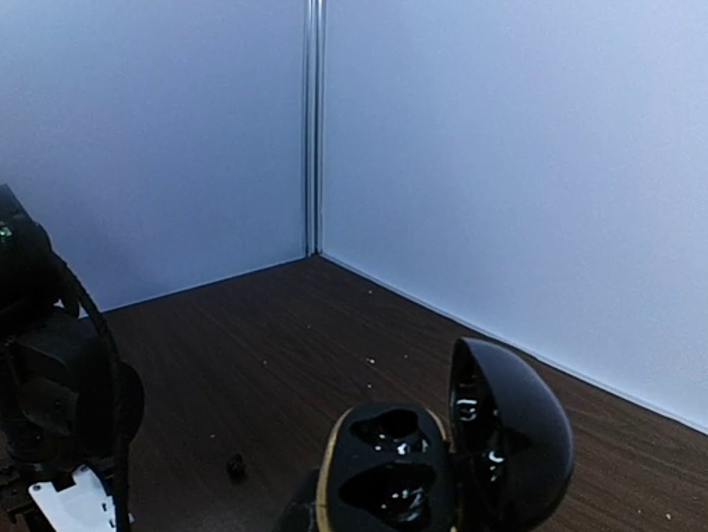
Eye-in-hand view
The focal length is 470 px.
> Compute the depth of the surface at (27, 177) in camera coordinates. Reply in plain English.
It's 61.3 centimetres away.
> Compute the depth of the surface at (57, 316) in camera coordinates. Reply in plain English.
It's 24.3 centimetres away.
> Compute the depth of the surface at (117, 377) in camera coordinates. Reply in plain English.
It's 22.9 centimetres away.
